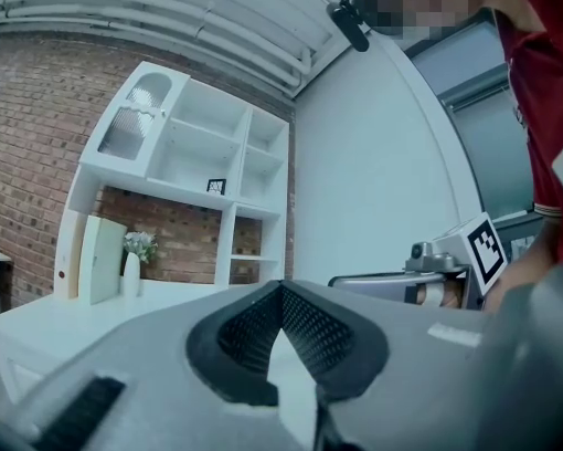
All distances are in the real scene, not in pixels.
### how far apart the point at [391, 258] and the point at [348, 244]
26.4cm

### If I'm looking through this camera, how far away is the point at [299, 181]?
139.1cm

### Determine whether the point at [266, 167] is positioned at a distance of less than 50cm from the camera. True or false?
False

